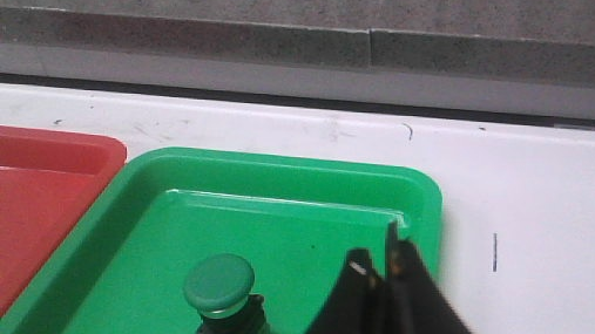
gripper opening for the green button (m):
0.035
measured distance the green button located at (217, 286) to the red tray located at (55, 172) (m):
0.284
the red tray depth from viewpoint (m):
0.514
